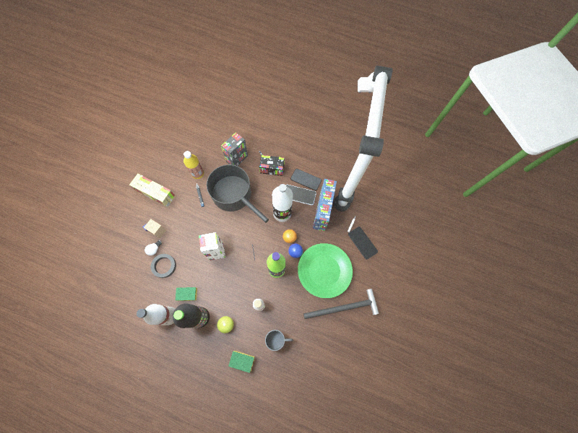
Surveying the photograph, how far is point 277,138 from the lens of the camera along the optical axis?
1706 millimetres

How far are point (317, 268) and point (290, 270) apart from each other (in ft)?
0.420

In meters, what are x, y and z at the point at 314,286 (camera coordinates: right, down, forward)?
(0.116, 0.317, 1.448)

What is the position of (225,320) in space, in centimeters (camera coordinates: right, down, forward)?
(-26.9, 43.6, 134.2)

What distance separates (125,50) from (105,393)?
71.03 inches

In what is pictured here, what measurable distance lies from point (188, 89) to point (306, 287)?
4.187ft

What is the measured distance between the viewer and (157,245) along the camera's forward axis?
4.819 feet

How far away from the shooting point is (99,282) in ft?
4.715

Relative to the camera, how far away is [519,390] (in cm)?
133.6

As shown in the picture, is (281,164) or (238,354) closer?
(238,354)

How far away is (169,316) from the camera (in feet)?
4.240

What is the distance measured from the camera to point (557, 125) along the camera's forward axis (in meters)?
1.224

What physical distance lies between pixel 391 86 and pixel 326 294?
1245 millimetres

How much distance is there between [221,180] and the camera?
161.3 centimetres

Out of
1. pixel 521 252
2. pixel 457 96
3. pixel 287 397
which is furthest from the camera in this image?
pixel 521 252

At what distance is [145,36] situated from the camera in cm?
191.4

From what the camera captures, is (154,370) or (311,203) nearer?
(154,370)

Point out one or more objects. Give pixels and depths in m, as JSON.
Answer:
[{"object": "box", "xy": [235, 149], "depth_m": 1.506}, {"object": "bottle", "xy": [190, 316], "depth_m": 1.153}, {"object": "ball", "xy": [295, 250], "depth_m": 1.440}]
